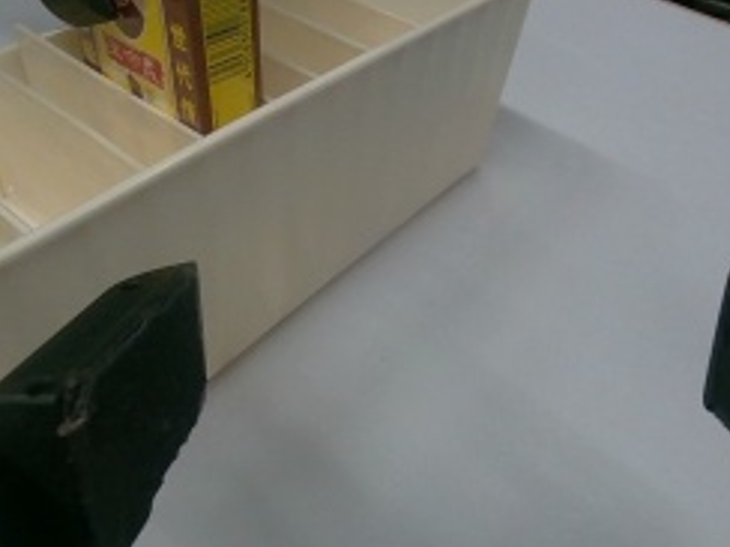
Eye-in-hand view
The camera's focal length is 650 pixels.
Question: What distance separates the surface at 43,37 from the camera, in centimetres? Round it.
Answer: 24 centimeters.

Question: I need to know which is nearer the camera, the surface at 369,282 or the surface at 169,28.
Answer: The surface at 169,28.

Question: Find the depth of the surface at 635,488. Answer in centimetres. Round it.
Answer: 19 centimeters.

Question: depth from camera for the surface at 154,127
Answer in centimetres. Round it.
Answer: 21 centimeters.

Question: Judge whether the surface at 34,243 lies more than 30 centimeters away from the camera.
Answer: No.

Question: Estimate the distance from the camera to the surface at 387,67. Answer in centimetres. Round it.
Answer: 18 centimeters.

